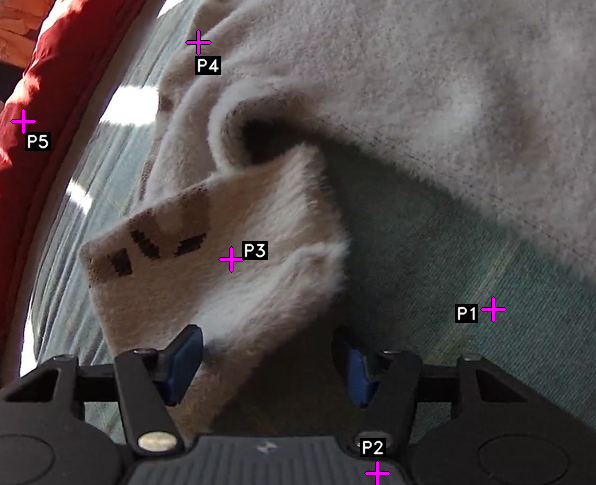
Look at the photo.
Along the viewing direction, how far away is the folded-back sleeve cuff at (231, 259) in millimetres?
177 millimetres
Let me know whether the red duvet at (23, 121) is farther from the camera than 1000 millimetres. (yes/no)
no
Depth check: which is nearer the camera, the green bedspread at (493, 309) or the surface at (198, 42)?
the green bedspread at (493, 309)
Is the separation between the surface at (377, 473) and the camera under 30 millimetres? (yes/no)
no
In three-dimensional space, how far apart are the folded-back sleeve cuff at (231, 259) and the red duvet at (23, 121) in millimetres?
603 millimetres
